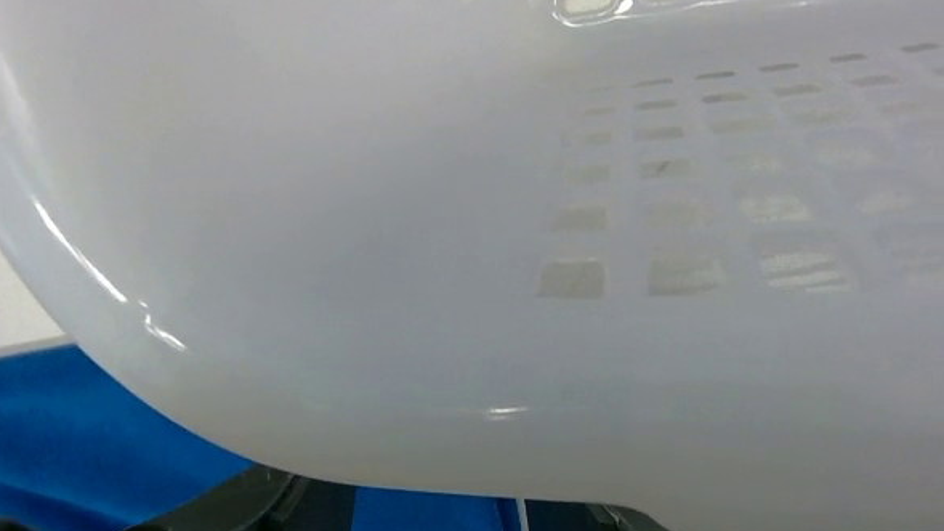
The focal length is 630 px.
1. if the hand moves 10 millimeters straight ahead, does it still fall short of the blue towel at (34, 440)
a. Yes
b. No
a
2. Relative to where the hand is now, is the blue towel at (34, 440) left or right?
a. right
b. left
b
